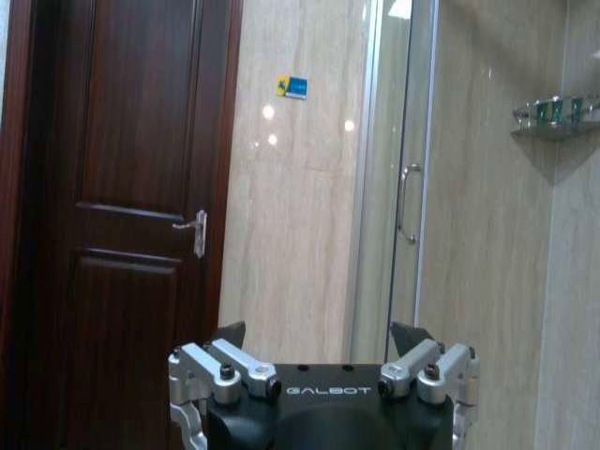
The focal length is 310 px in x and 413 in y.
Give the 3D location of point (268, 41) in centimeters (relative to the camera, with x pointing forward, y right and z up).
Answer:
(122.9, -14.6, 57.0)

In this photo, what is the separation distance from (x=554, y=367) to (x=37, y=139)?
2.14 metres

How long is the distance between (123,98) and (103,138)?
0.15m

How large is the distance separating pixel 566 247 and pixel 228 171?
4.491 feet

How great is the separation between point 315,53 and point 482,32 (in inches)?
28.86

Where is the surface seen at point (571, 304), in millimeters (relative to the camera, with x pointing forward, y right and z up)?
(1183, 1033, -215)

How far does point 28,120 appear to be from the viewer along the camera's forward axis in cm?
114.1

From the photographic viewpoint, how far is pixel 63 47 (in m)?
1.23

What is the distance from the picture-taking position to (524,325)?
1326 millimetres

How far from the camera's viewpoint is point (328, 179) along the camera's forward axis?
125.0cm

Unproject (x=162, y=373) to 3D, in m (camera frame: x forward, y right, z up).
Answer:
(1.264, -0.592, -0.447)

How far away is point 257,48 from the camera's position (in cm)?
122.4

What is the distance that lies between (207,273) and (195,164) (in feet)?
1.18

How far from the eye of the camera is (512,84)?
4.367ft

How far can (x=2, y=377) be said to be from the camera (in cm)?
113.2

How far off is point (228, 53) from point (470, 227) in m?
1.14

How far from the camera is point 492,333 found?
1311mm

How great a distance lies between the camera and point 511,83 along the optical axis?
1330 millimetres
